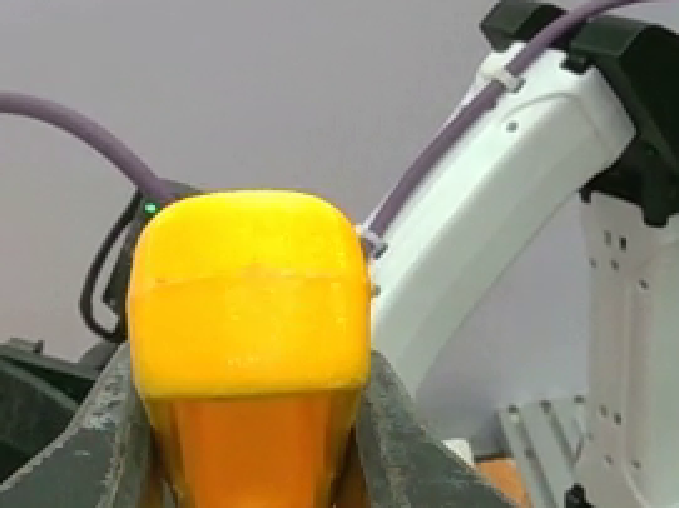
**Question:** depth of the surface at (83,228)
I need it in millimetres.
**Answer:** I'd estimate 878 millimetres.

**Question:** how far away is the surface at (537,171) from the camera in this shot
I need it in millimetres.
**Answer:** The depth is 476 millimetres.

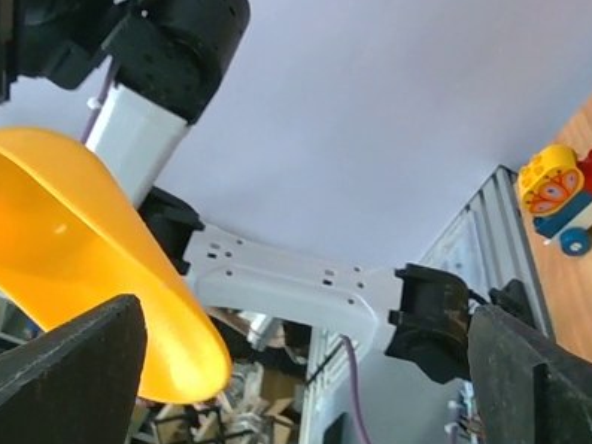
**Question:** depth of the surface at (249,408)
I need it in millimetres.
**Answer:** I'd estimate 3375 millimetres.

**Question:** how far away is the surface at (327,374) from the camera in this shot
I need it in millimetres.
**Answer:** The depth is 1124 millimetres.

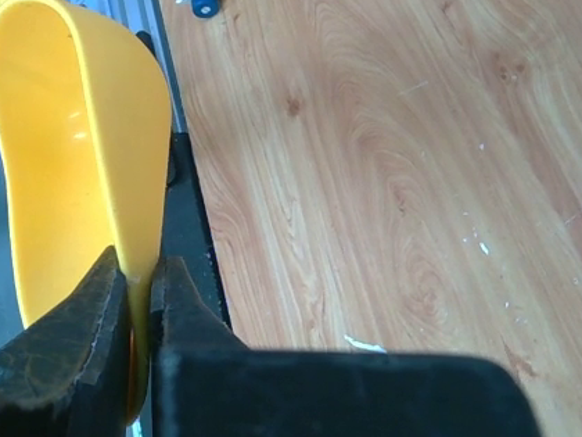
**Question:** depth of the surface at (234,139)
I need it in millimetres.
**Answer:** I'd estimate 557 millimetres.

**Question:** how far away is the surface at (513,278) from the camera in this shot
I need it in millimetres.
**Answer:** The depth is 414 millimetres.

